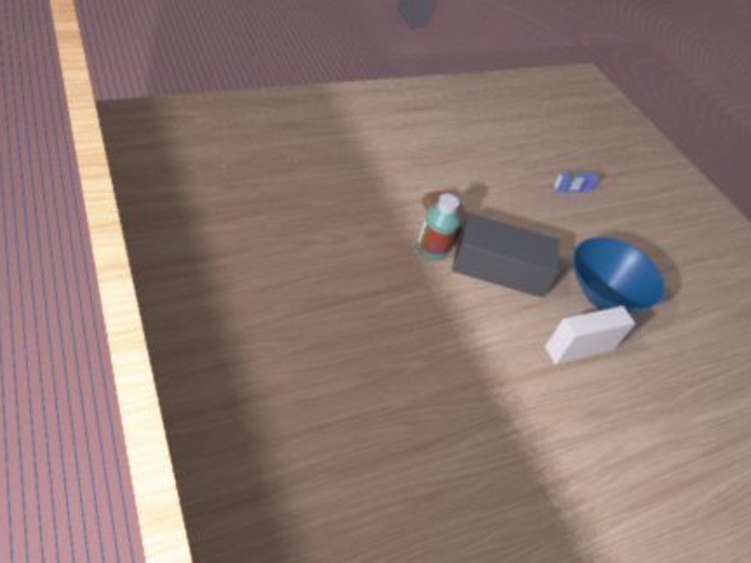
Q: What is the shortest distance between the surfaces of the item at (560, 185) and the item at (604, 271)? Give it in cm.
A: 17
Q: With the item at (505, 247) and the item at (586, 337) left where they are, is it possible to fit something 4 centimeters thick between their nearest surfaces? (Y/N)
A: Y
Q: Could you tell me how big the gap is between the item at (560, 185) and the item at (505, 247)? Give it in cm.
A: 20
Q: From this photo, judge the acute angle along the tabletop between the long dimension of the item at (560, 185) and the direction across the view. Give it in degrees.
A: 11
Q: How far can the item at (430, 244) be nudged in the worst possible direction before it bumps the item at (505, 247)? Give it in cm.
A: 1
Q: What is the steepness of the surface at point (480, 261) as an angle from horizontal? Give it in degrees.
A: 90
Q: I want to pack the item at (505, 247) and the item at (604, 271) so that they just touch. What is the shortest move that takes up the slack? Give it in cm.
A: 2
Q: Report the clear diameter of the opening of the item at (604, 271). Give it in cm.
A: 14
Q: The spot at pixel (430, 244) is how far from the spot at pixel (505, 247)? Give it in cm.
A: 11
